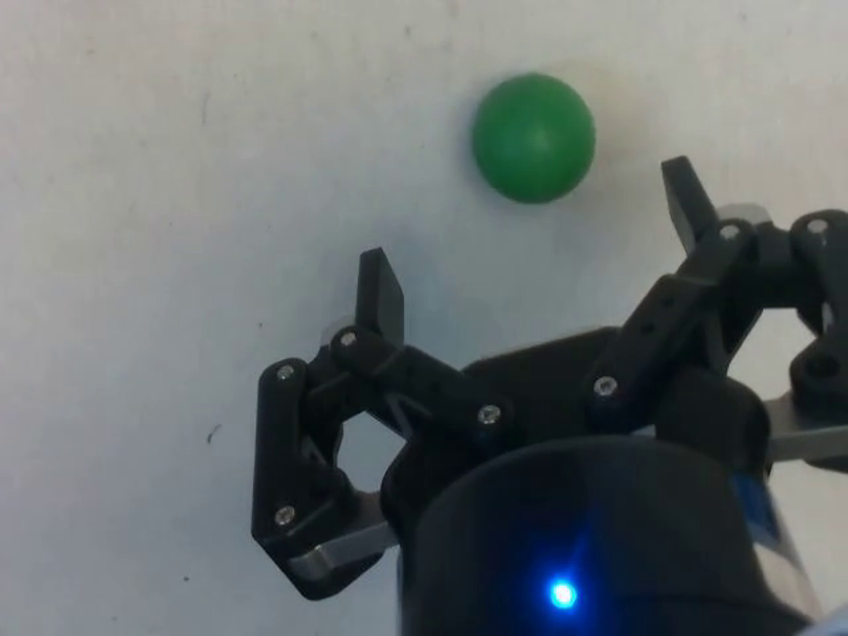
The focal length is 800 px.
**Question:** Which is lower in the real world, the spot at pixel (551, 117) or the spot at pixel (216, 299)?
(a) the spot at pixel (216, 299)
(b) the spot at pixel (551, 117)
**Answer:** a

